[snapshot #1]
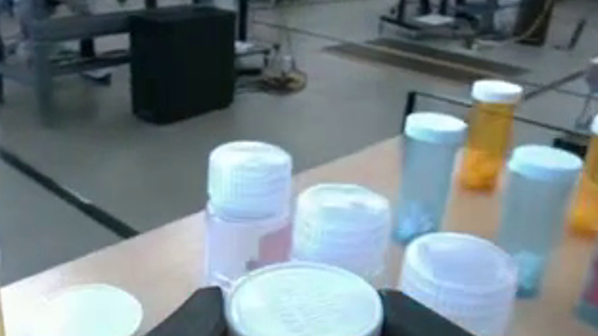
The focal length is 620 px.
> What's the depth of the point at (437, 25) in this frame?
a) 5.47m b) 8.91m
a
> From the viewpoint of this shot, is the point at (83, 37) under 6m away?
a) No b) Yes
b
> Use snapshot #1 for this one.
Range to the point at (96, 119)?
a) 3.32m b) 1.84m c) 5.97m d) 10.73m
a
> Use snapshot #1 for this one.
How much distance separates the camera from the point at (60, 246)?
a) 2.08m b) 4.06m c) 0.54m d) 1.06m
a
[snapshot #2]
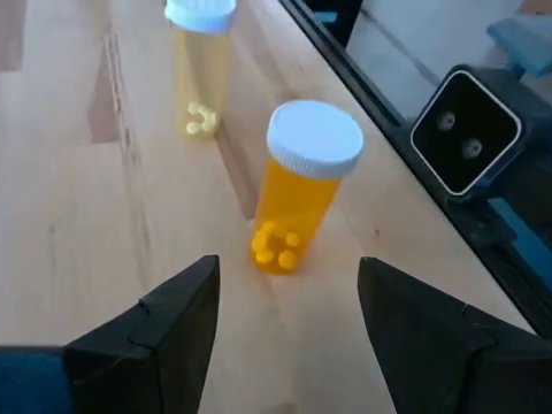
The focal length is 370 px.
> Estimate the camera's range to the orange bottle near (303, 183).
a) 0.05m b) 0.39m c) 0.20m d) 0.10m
d
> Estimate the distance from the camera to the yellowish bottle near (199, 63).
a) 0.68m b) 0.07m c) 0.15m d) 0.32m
c
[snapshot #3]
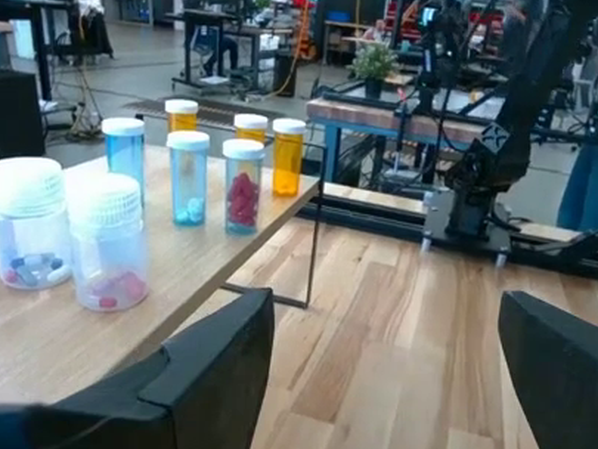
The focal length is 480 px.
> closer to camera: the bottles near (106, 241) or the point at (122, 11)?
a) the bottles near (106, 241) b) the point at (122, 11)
a
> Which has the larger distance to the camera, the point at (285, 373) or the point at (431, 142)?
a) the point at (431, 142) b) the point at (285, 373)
a
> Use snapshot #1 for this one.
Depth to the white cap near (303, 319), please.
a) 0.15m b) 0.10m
b
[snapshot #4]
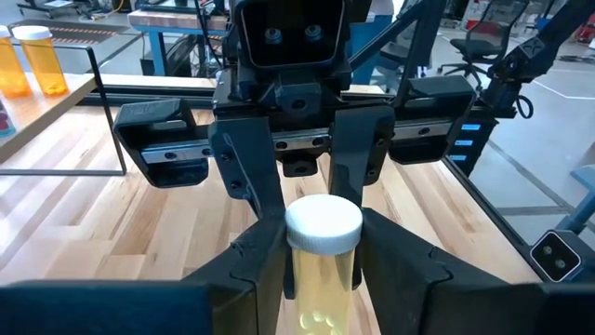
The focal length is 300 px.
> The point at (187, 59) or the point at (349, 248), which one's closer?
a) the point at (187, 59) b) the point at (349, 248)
b
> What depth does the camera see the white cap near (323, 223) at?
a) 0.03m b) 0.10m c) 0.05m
b
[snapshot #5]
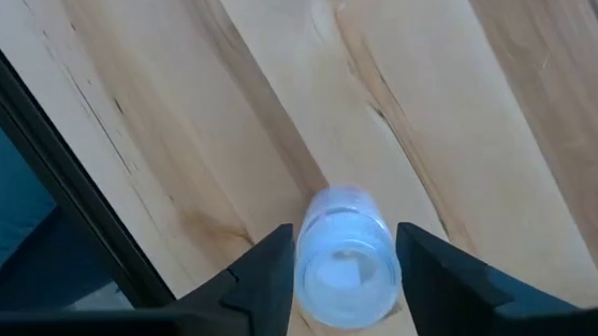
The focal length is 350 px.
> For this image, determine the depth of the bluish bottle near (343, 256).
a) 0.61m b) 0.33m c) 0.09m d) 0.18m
c
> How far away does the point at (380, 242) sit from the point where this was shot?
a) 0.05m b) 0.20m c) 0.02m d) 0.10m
d
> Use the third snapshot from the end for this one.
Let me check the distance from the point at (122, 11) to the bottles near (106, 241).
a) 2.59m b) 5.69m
b
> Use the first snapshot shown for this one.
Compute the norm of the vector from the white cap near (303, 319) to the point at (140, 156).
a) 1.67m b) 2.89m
b
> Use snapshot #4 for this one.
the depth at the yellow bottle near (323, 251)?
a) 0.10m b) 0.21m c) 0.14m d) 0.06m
a
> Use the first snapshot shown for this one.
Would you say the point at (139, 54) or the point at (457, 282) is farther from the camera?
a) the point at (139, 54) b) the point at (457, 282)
a
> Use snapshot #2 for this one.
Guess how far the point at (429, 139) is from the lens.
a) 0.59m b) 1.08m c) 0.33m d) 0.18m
d
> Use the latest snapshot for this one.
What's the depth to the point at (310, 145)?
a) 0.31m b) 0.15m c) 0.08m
b
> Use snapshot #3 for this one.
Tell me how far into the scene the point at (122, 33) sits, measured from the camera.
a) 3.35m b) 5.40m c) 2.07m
b
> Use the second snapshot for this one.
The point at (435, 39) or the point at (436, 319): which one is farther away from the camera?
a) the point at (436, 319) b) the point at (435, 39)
b
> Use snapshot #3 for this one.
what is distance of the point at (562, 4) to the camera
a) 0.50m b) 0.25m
a
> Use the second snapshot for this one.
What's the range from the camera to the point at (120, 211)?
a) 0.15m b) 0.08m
a
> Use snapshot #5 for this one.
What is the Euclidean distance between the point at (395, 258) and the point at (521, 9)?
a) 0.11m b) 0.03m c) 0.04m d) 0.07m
a
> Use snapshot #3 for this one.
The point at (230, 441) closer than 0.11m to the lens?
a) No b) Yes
b
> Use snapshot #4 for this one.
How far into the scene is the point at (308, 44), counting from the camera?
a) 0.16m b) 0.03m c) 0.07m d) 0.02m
a
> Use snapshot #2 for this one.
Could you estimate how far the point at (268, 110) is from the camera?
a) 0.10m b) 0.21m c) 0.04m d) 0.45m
b
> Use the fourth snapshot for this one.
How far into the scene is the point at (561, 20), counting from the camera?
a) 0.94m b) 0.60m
b
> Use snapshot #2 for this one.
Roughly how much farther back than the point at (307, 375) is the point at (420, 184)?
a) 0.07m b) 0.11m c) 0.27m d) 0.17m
a
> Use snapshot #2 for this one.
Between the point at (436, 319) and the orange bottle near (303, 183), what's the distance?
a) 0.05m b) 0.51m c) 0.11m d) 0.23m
a
